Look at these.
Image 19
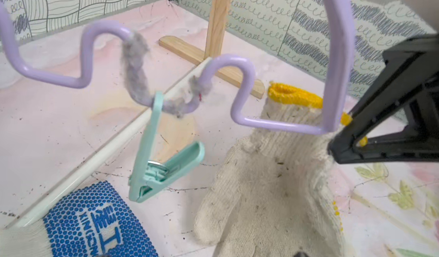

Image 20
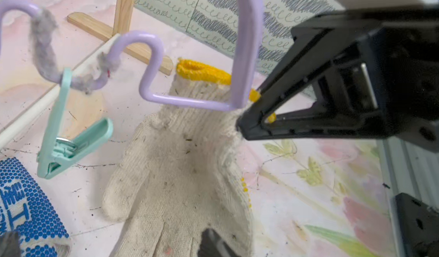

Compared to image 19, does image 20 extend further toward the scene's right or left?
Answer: right
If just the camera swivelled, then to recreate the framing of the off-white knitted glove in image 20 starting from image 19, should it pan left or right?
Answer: right
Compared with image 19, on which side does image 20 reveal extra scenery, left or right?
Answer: right
